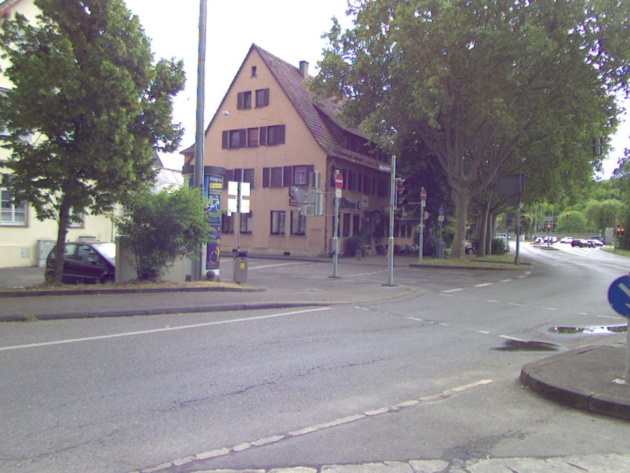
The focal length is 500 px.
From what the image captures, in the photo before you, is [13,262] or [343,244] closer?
[13,262]

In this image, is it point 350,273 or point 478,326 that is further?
point 350,273

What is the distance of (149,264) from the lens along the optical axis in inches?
446

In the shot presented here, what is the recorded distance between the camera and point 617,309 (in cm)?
520

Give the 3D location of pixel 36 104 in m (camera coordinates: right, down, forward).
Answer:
(-5.55, -2.53, 9.48)

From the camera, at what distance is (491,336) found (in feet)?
26.5

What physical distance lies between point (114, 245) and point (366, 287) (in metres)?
7.14

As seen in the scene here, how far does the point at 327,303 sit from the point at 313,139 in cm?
2315

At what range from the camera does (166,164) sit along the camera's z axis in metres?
47.0

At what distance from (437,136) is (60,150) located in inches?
1157

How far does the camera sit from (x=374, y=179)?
40218 mm

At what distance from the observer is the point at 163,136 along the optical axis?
11.4m

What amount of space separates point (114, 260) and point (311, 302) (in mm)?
6006

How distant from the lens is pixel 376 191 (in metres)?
40.6

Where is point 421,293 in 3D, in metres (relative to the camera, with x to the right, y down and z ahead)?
(2.81, 1.46, 13.60)

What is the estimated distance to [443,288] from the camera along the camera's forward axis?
15.0 m

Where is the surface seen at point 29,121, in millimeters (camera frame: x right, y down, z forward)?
(-5709, -2213, 9475)

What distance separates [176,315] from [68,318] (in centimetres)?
175

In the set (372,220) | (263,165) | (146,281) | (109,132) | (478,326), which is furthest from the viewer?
(372,220)

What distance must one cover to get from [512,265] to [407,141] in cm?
1317

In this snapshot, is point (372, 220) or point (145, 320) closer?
point (145, 320)

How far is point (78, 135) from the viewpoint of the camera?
35.3 ft

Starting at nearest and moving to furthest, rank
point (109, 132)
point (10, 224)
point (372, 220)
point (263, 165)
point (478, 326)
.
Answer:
point (478, 326) → point (109, 132) → point (10, 224) → point (263, 165) → point (372, 220)
